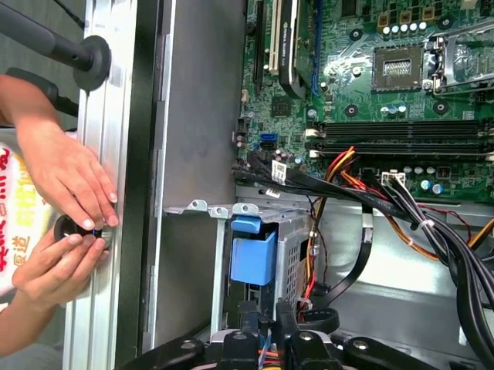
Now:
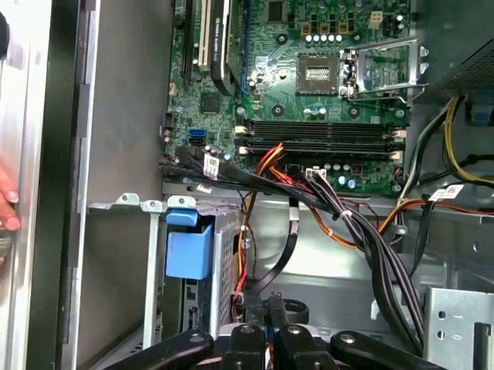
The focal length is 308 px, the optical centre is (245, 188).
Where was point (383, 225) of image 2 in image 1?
[476, 237]
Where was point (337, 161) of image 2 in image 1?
[420, 163]
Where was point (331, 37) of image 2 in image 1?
[413, 26]
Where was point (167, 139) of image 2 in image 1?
[239, 144]
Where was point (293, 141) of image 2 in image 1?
[368, 143]
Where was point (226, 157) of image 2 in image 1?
[297, 161]
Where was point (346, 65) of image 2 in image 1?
[432, 56]
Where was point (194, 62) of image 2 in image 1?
[265, 67]
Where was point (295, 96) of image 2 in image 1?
[370, 95]
